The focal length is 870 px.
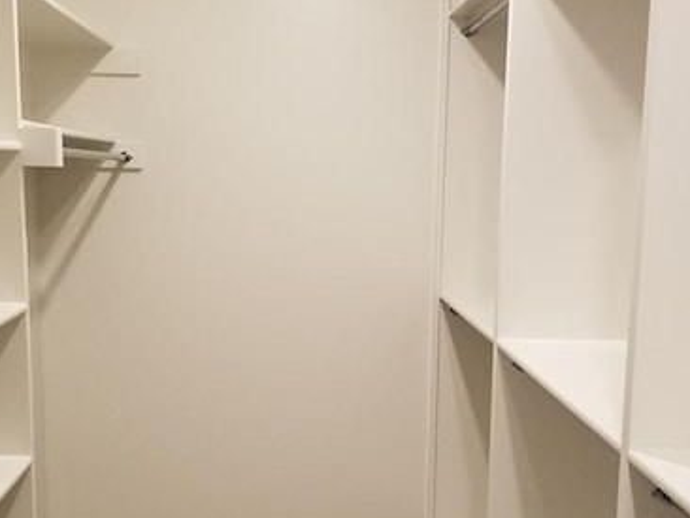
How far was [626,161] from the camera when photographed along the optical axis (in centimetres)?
213

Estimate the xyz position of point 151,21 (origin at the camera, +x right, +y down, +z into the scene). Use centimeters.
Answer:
(-65, -79, 297)

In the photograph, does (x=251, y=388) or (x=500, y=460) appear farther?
(x=251, y=388)

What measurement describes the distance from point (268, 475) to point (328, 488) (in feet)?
0.75

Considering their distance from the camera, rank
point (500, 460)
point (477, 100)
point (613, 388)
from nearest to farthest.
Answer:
point (613, 388) < point (500, 460) < point (477, 100)

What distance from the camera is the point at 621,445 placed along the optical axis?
1395 mm

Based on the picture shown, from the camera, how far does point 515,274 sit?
2.14 m

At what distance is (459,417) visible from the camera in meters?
3.10

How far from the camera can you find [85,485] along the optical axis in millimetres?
3096

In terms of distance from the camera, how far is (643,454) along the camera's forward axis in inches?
53.1

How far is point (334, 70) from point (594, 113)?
1.13 meters

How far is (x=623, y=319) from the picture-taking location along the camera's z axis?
2168mm

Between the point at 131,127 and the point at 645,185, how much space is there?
206 centimetres

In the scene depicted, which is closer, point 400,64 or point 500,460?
point 500,460

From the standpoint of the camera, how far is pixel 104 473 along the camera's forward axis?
3097 millimetres

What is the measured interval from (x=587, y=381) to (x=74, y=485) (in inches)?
81.2

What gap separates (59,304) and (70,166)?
18.9 inches

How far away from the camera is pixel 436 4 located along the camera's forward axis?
3.02m

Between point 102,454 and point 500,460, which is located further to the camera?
point 102,454

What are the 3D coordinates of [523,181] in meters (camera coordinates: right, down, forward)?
(0.43, -0.18, 2.12)

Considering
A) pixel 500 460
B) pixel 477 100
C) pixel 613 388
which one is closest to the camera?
pixel 613 388

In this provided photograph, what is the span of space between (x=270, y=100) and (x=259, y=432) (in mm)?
1174

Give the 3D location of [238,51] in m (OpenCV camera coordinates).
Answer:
(-0.36, -0.70, 3.00)
